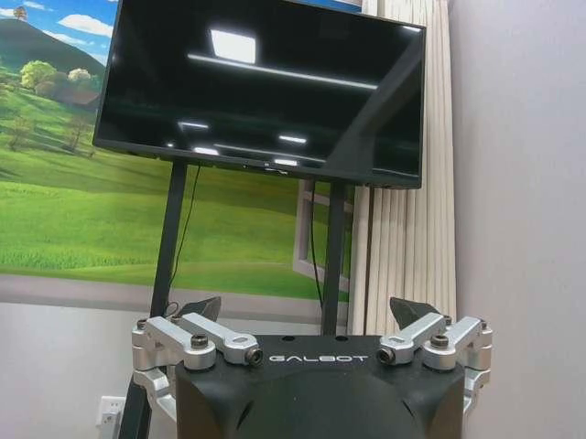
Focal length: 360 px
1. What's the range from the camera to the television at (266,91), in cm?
about 105.4 cm
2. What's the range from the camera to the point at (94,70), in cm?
about 121.8 cm
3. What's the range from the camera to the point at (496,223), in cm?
about 109.1 cm
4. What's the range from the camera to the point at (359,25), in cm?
about 113.3 cm
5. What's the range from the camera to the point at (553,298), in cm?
about 88.5 cm
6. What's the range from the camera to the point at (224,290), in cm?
about 118.3 cm
